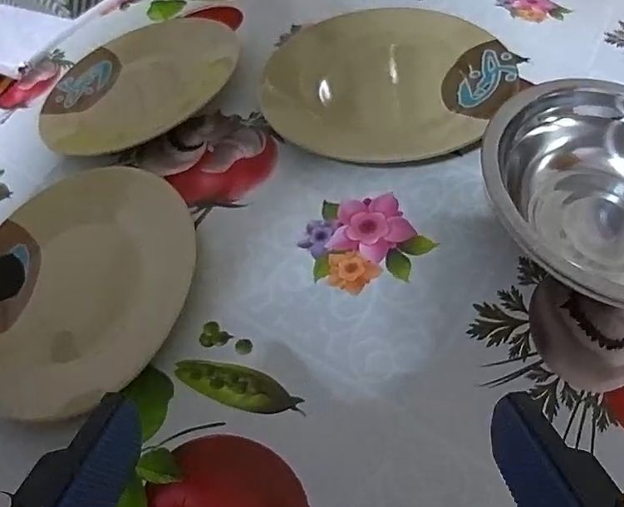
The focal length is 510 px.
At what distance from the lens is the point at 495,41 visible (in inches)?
10.93

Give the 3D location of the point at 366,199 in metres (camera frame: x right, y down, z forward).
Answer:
(0.026, -0.026, 0.246)

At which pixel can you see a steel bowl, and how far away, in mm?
[617, 198], 221 mm

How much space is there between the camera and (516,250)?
216 millimetres

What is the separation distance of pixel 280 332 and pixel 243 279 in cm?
3.3

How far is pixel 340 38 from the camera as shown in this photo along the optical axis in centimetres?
30.9

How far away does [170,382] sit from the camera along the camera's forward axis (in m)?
0.206

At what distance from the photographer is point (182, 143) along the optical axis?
293 millimetres

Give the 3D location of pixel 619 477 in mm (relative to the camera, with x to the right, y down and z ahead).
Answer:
(115, 83, 153)

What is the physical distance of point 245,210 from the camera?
0.254 m

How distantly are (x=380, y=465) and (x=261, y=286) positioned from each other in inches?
3.71

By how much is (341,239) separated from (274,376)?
0.071 metres

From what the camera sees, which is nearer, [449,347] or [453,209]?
[449,347]

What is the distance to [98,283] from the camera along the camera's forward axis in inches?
9.45

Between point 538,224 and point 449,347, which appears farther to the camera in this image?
point 538,224

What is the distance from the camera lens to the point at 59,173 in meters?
0.302

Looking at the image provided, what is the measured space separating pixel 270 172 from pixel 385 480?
164 mm

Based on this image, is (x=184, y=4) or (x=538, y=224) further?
(x=184, y=4)
